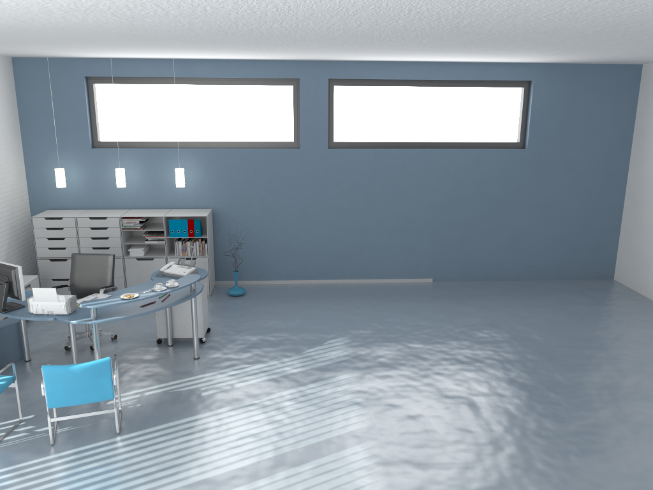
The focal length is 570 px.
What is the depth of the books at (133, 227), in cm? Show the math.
Edge pixels: (121, 228), (145, 226)
Physical size ≈ 32.9 cm
Apparent size = sqrt((145 - 121)^2 + (228 - 226)^2) = 24 px
Depth = focal length * physical size / apparent size = 570 * 32.9 / 24 = 781.4 cm
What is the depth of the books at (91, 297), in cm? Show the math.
Edge pixels: (76, 302), (110, 294)
Physical size ≈ 33.5 cm
Apparent size = sqrt((110 - 76)^2 + (302 - 294)^2) = 35 px
Depth = focal length * physical size / apparent size = 570 * 33.5 / 35 = 545.6 cm
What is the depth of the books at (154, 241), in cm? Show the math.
Edge pixels: (145, 241), (164, 241)
Physical size ≈ 27.4 cm
Apparent size = 164 - 145 = 19 px
Depth = focal length * physical size / apparent size = 570 * 27.4 / 19 = 822.0 cm
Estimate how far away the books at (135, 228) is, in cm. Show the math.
Edge pixels: (121, 228), (146, 227)
Physical size ≈ 33.4 cm
Apparent size = sqrt((146 - 121)^2 + (228 - 227)^2) = 25 px
Depth = focal length * physical size / apparent size = 570 * 33.4 / 25 = 761.5 cm
